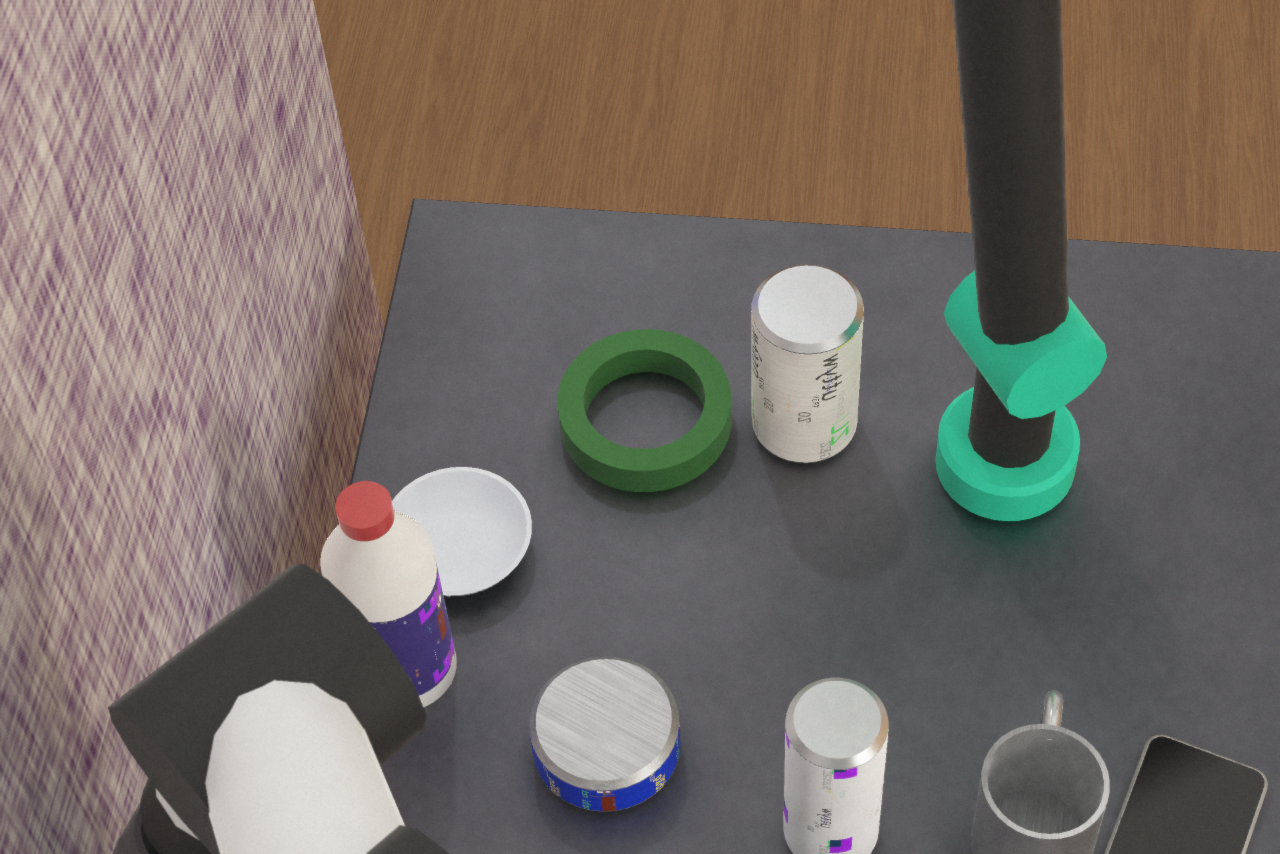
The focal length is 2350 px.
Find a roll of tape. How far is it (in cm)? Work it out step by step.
Position in the image: (650, 461)
Edges: (558, 410), (730, 410)
Size in the image = 730 - 558 = 172 px
True size ≈ 10.7 cm
Depth = focal length * true size / size in the image = 2350 * 10.7 / 172 = 146.2 cm
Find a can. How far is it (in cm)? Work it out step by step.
Position in the image: (605, 733)
Edges: (598, 657), (610, 810)
Size in the image = sqrt((610 - 598)^2 + (810 - 657)^2) = 153 px
True size ≈ 8.8 cm
Depth = focal length * true size / size in the image = 2350 * 8.8 / 153 = 135.2 cm
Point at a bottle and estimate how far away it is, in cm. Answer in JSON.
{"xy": [393, 583], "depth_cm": 127.1}
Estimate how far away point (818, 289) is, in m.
1.386
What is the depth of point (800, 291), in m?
1.386
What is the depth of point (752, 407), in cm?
145.9
